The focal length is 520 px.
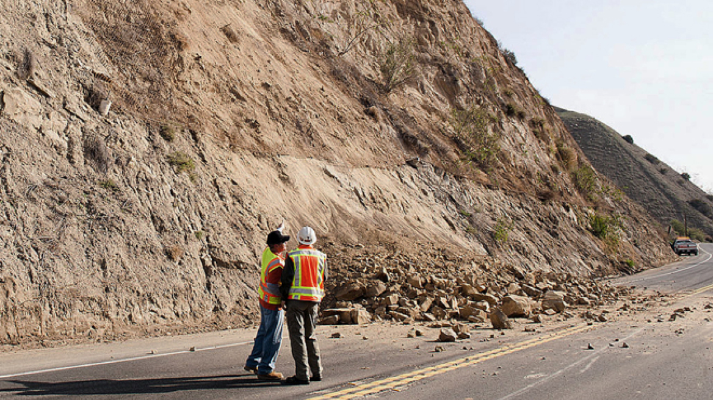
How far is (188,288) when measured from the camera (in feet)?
34.4

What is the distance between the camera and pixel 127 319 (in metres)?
9.20

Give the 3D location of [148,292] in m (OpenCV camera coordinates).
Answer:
(-3.87, 1.73, 9.77)

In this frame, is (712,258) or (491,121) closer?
(491,121)

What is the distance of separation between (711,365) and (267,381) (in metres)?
5.84

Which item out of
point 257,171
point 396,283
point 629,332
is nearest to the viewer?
point 629,332

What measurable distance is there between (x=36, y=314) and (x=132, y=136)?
5.39 meters

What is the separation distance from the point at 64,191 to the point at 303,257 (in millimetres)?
6692

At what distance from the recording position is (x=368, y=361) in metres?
6.98

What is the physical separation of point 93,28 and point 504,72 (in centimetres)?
2786

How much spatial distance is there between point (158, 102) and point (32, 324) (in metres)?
7.60

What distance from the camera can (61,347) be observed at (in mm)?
7820

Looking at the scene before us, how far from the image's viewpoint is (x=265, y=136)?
54.6 ft

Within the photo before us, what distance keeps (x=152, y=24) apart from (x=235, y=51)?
3140mm

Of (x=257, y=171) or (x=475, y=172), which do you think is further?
(x=475, y=172)

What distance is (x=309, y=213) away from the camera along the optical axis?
1560cm

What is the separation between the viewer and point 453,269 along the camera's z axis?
49.5 ft

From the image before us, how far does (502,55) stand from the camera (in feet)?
124

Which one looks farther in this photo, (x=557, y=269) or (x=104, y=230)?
(x=557, y=269)

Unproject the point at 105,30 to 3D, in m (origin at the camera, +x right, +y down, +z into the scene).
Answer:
(-6.92, -4.68, 14.49)

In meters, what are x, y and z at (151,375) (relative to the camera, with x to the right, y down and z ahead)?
(-2.32, 1.98, 5.91)

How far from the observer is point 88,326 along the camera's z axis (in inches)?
340

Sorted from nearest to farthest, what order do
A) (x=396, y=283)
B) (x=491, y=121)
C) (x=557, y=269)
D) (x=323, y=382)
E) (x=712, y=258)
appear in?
(x=323, y=382) < (x=396, y=283) < (x=557, y=269) < (x=491, y=121) < (x=712, y=258)
